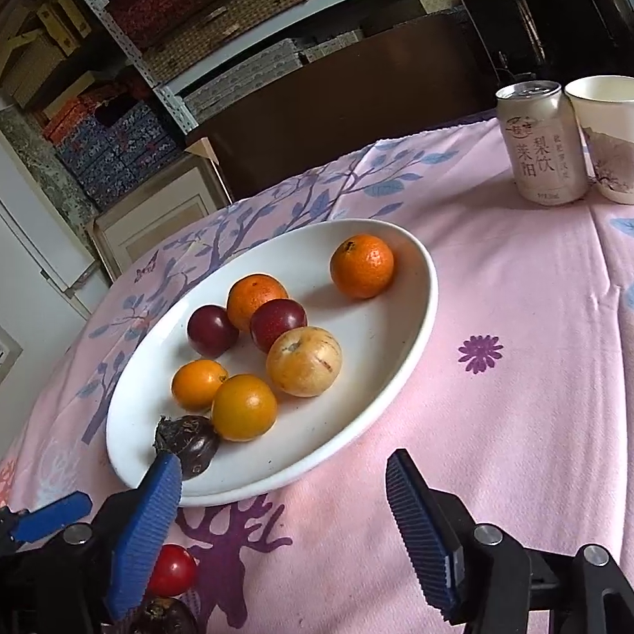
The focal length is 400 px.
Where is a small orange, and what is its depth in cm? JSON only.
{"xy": [363, 261], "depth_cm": 24.7}
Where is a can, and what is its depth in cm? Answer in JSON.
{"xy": [534, 112], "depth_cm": 19.4}
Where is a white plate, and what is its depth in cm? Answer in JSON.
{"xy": [380, 333], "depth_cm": 24.0}
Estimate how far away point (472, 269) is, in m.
0.242
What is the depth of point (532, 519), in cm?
12.7
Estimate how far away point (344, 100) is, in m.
0.912
